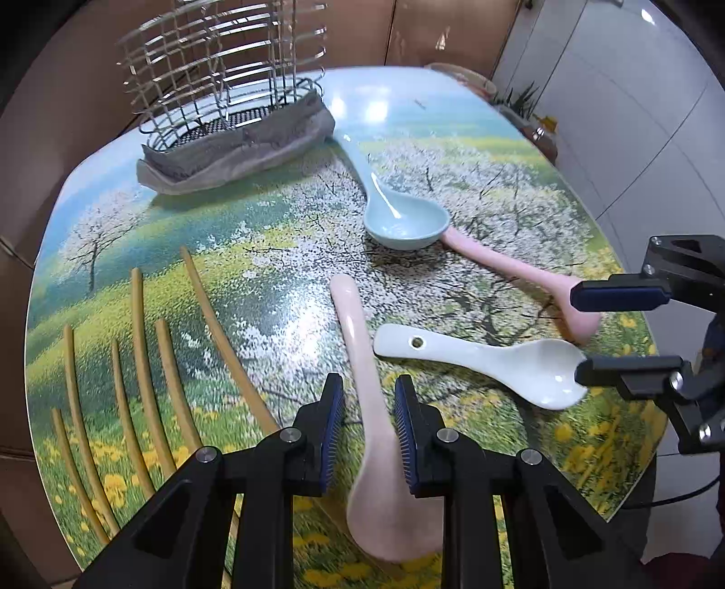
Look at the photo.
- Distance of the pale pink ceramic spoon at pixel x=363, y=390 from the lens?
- 11.3 centimetres.
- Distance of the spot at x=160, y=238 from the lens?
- 13.2 centimetres.
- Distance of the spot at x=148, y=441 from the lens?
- 9.2 centimetres.
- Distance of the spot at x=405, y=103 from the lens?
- 21.3 centimetres.
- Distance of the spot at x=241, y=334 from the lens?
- 11.9 centimetres.
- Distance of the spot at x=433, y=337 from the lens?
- 12.0 centimetres.
